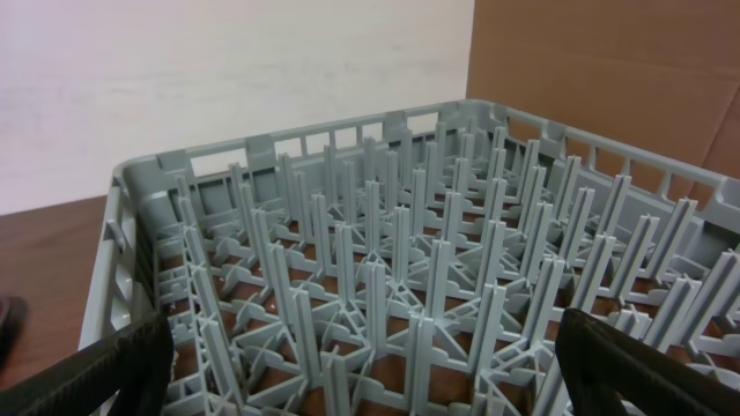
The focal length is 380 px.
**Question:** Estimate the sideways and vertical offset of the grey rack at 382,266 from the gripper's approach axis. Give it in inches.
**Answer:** 0.4 to the right, then 2.6 down

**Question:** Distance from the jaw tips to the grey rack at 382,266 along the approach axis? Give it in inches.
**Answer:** 5.3

